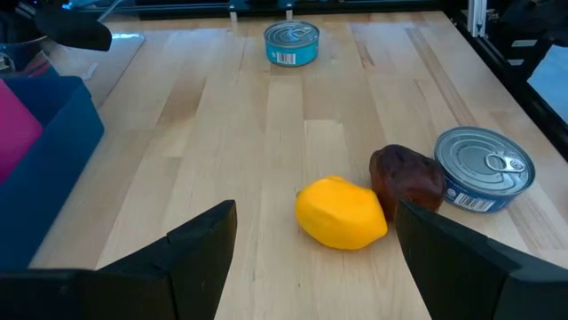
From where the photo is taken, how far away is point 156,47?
1.636 ft

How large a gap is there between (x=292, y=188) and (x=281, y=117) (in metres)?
0.12

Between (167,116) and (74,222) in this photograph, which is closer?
(74,222)

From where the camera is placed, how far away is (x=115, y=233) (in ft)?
0.88

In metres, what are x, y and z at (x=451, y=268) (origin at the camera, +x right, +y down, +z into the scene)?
(0.043, 0.027, 0.074)

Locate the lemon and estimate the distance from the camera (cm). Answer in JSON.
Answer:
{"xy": [342, 213], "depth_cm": 23.8}

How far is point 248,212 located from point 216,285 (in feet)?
0.65

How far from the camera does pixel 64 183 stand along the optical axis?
0.952ft

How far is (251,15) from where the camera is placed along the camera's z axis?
1.893 ft

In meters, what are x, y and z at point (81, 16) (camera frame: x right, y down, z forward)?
(-0.214, -0.153, 0.297)

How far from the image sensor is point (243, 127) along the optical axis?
1.199ft

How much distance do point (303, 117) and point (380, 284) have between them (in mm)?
219

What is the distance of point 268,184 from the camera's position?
12.07 inches

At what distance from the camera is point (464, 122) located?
1.221ft

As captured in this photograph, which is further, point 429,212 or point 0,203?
point 0,203

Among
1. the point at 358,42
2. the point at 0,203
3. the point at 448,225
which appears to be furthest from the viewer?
the point at 358,42

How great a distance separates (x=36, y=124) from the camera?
274 millimetres

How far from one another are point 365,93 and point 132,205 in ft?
1.08
